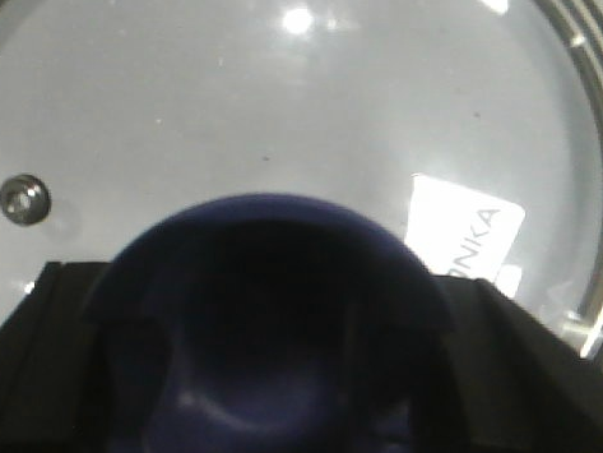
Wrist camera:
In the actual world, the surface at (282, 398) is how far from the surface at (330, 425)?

0.9 cm

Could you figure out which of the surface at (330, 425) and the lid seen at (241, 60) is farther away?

The lid seen at (241, 60)

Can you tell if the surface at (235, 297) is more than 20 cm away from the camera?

No

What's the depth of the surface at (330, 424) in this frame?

10.2 cm

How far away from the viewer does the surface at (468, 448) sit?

8.3 cm

